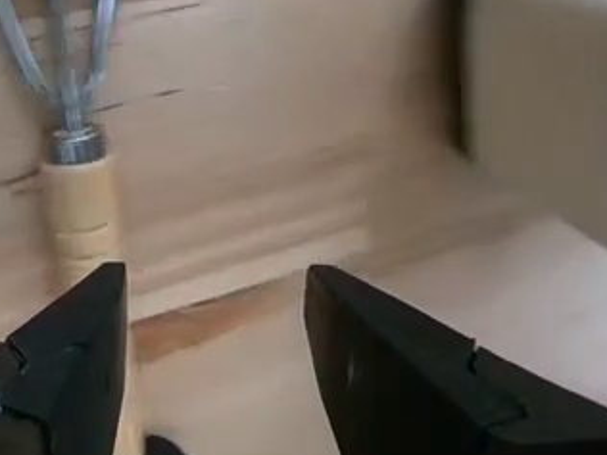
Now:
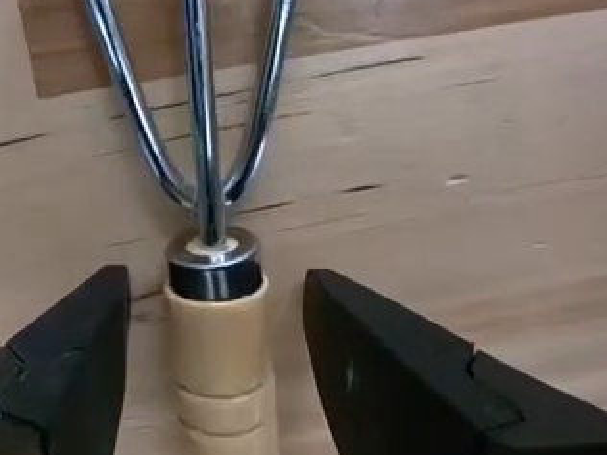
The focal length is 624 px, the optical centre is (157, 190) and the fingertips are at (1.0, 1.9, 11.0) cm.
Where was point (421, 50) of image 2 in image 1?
[195, 0]
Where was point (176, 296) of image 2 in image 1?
[47, 166]
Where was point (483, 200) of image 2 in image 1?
[237, 99]
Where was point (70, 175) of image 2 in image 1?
out of view
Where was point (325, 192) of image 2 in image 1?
[141, 96]
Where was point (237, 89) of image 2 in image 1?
[80, 26]
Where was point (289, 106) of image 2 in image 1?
[117, 37]
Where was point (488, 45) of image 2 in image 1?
out of view
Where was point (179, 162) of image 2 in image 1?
[47, 76]
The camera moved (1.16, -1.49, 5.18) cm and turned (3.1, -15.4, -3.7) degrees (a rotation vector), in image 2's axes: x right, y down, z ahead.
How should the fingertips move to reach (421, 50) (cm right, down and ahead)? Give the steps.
In image 1: (195, 0)
Lens distortion: small
Corrected for the turn = (195, 0) rotated by (-3.1, 15.4, 3.7) degrees = (380, 35)
Shift in x = 380 - 421 = -41 px
Pixels from centre = 380 - 157 = 223 px
Depth = (focal length * move right - pixels from centre * move ahead) / shift = (624 * 1.16 - 223 * 5.18) / (-41) = (723.84 - 1155.14) / (-41) = -431.3 / (-41) = 10.5 cm
Right of the camera = (x - centre x) * depth / focal length = (421 - 157) * 10.5 / 624 = 4.4 cm
Down from the camera = (y - centre y) * depth / focal length = (50 - 190) * 10.5 / 624 = -2.4 cm
Offset = (right, down, depth) - fingertips = (4.4, -2.4, 10.5) - (1.0, 1.9, 11.0) = (3.4, -4.3, -0.5) cm
Between the fingers? no
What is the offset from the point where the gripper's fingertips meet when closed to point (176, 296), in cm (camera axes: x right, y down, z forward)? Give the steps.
In image 1: (47, 166)
Lens distortion: small
Corrected for the turn = (47, 166) rotated by (-3.1, 15.4, 3.7) degrees = (217, 198)
Shift in y = 198 - 296 = -98 px
Pixels from centre = 198 - 190 = 8 px
Depth = (focal length * move down - pixels from centre * move ahead) / shift = (624 * (-1.49) - 8 * 5.18) / (-98) = (-929.76 - 41.44) / (-98) = -971.2 / (-98) = 9.9 cm
Right of the camera = (x - centre x) * depth / focal length = (176 - 157) * 9.9 / 624 = 0.3 cm
Down from the camera = (y - centre y) * depth / focal length = (296 - 190) * 9.9 / 624 = 1.7 cm
Offset = (right, down, depth) - fingertips = (0.3, 1.7, 9.9) - (1.0, 1.9, 11.0) = (-0.7, -0.2, -1.1) cm
Between the fingers? yes
